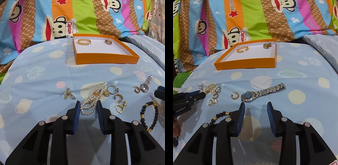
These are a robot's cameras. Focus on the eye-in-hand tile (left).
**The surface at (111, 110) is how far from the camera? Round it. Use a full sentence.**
In camera coordinates, the surface at (111, 110) has a depth of 12 centimeters.

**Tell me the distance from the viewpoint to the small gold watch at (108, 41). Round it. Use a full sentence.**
From the viewpoint of this photo, the small gold watch at (108, 41) is 30 centimeters away.

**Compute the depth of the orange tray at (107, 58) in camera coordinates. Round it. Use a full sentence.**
The orange tray at (107, 58) has a depth from the camera of 19 centimeters.

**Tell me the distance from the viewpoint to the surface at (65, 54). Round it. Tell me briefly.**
The surface at (65, 54) sits 23 centimeters from the camera.

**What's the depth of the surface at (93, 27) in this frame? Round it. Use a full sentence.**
From where the picture was taken, the surface at (93, 27) is about 40 centimeters away.

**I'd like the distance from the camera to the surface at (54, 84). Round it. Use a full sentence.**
From the viewpoint of this photo, the surface at (54, 84) is 15 centimeters away.

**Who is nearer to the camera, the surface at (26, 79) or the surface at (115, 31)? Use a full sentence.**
Between the surface at (26, 79) and the surface at (115, 31), the one that comes first in depth is the surface at (26, 79).

